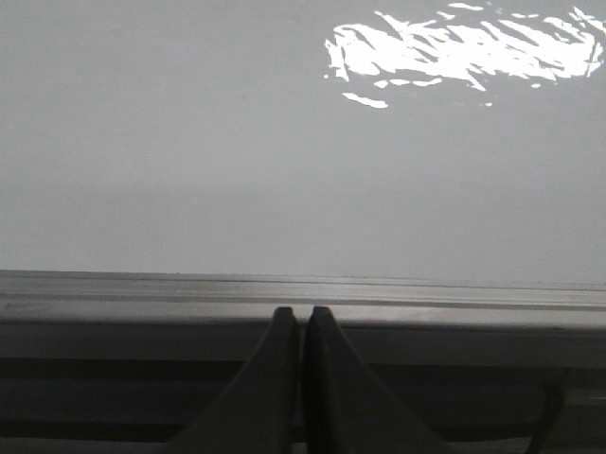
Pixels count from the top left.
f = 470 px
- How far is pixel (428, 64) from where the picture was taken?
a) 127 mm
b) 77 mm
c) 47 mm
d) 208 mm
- d
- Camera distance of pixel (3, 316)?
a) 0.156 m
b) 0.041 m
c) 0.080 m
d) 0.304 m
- a
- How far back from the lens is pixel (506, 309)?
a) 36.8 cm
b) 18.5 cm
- b
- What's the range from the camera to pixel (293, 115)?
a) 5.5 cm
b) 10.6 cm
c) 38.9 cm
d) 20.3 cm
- d
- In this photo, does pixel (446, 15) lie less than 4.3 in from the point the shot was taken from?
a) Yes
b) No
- b
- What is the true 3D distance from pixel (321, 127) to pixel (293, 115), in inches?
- 0.5 in
